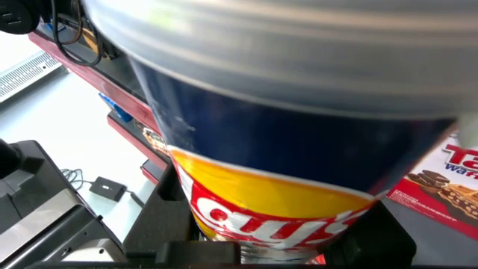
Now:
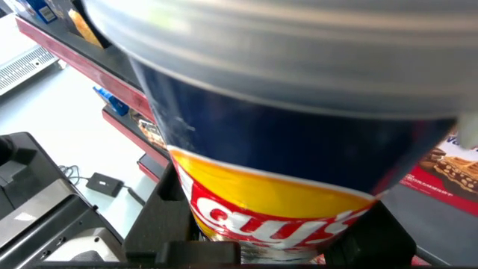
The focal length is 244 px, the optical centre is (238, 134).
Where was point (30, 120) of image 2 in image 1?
[34, 125]
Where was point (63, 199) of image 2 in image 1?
[69, 209]
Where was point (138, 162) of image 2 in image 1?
[141, 167]
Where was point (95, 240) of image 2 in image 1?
[100, 251]
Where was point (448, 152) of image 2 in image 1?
[452, 180]
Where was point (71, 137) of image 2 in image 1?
[75, 140]
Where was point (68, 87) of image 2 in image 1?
[74, 90]
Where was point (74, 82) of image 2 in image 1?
[79, 87]
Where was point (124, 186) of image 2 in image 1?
[127, 190]
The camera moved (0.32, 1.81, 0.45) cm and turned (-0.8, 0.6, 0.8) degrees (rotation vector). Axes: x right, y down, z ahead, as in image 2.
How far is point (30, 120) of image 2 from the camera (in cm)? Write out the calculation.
Same point in image 1: (34, 125)
Lens distortion: small
Without the rotation = (34, 125) rotated by (0.8, -0.6, -0.8) degrees = (29, 124)
Shift in y = 124 - 120 = 4 px, too small to triangulate
Estimated depth: about 193.8 cm
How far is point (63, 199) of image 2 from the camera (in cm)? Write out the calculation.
Same point in image 1: (69, 209)
Lens distortion: small
Without the rotation = (69, 209) rotated by (0.8, -0.6, -0.8) degrees = (67, 208)
Shift in y = 208 - 199 = 9 px, too small to triangulate
Estimated depth: about 42.5 cm
